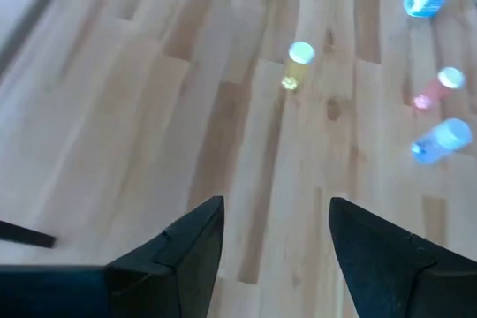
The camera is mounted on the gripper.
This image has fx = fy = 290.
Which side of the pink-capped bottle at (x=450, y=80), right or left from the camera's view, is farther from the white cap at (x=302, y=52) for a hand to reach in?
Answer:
right
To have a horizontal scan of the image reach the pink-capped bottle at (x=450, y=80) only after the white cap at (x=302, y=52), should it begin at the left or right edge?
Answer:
left
